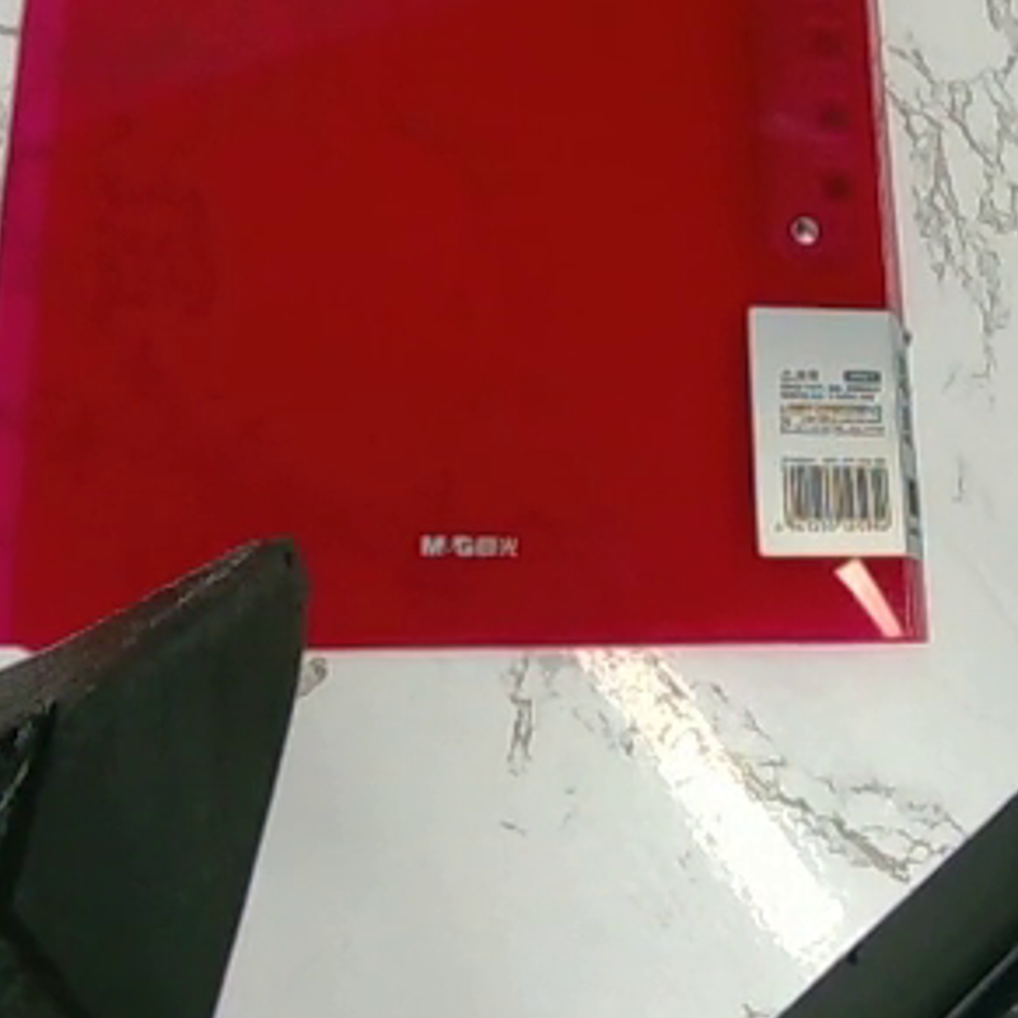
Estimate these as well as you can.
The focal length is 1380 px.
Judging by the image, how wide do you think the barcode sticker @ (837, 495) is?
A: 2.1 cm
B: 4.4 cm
B
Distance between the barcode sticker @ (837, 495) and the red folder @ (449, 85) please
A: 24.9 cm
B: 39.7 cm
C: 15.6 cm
C
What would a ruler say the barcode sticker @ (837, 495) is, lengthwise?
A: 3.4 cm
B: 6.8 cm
B
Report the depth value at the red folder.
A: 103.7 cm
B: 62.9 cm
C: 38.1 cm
C
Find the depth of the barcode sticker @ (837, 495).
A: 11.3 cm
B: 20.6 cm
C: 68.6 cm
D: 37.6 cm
D
